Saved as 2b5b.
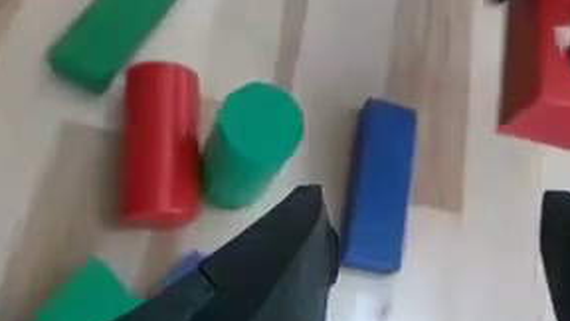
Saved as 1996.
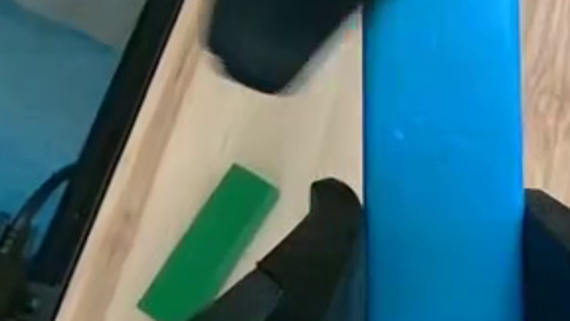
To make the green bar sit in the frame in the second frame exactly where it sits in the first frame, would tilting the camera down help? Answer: yes
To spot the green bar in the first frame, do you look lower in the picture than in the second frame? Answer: no
